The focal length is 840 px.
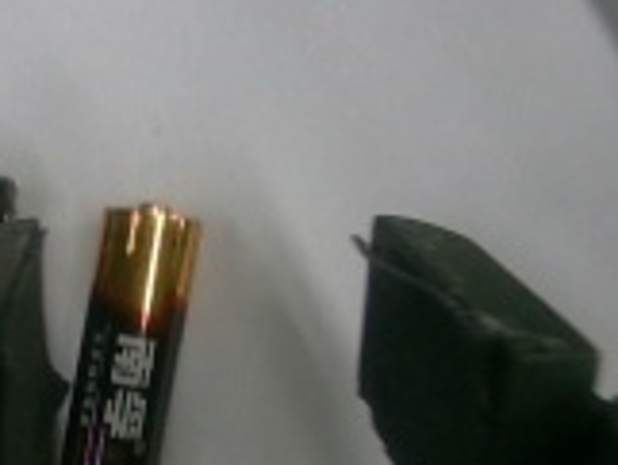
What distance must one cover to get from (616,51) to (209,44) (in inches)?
2.42

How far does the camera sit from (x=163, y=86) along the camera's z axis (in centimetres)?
12.6

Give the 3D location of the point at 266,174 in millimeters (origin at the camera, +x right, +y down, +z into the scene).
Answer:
(-7, -9, 128)

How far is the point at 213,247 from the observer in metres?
0.13

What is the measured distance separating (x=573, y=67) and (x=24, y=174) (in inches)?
3.32

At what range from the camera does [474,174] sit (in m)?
0.13

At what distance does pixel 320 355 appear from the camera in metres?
0.13

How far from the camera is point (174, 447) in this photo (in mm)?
123

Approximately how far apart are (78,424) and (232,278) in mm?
32

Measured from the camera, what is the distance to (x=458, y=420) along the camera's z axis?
82 mm

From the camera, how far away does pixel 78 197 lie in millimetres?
123

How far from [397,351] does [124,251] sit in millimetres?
40

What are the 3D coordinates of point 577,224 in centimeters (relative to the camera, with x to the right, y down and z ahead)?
(4.0, -0.1, 13.7)

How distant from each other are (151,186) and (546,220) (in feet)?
0.20

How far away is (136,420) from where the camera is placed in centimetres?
11.2

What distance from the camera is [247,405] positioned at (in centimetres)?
12.6

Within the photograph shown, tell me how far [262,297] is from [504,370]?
0.06 m

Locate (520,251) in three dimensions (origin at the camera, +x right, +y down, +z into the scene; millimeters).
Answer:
(31, 3, 135)
